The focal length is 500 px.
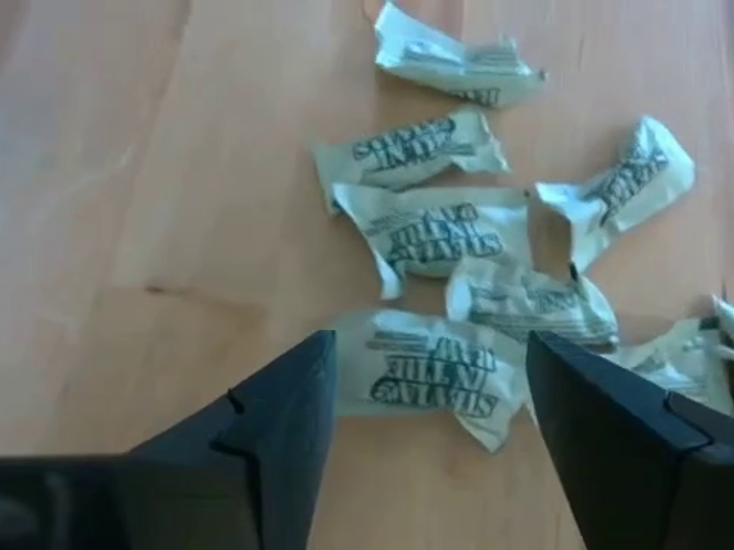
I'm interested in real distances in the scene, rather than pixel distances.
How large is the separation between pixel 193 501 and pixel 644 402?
61 mm

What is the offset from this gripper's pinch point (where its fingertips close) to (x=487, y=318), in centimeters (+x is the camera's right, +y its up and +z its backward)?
(1.3, 0.7, -1.7)

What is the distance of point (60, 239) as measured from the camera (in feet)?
0.451

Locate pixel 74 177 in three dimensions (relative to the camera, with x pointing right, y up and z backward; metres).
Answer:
(-0.081, 0.027, -0.143)

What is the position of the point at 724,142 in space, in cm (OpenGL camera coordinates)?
(11.9, 4.4, -15.8)

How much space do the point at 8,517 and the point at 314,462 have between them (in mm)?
55

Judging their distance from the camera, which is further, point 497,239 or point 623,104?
point 623,104

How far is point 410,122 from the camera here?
0.152m

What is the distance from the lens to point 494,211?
14.0 cm

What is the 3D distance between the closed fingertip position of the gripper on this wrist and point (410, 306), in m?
0.027

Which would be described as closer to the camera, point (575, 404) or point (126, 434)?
point (575, 404)

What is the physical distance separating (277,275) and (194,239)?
0.025m

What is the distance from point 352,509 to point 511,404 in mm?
47

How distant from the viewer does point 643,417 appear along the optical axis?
65 mm

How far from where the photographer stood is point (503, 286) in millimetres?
129

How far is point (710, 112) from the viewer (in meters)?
0.161

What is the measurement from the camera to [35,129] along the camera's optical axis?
146 millimetres

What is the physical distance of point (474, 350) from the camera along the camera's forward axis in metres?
0.119

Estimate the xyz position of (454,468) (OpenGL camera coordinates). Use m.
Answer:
(0.023, -0.049, -0.126)

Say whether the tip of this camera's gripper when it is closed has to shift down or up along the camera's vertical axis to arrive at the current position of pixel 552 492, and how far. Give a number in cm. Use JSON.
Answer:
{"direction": "down", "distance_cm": 3.8}

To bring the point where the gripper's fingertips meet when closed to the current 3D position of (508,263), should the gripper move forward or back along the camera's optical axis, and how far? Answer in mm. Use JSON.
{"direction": "forward", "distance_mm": 24}

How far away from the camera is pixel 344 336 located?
127mm

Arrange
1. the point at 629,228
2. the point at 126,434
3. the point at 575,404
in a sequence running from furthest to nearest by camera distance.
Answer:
1. the point at 629,228
2. the point at 126,434
3. the point at 575,404

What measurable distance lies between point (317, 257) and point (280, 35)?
0.246 feet

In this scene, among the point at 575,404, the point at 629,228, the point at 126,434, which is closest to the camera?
the point at 575,404

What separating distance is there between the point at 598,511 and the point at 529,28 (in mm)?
152

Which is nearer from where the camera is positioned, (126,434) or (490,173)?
(126,434)
